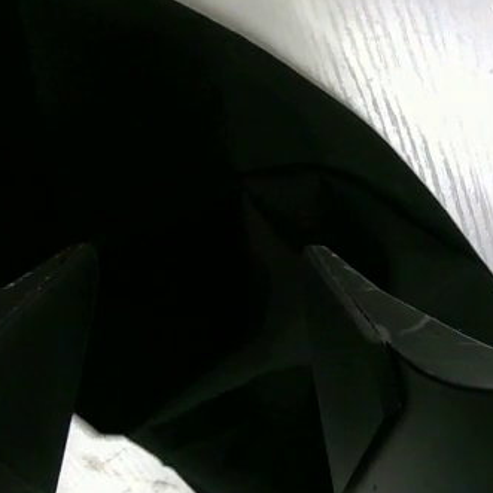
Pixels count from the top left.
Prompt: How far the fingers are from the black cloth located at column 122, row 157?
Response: Approximately 7.0 centimeters.

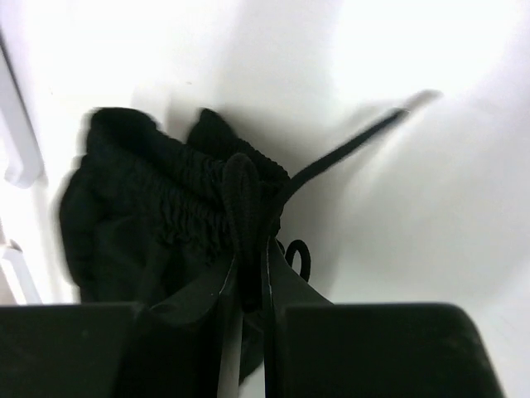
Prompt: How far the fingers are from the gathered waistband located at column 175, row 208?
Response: Approximately 5.3 centimeters.

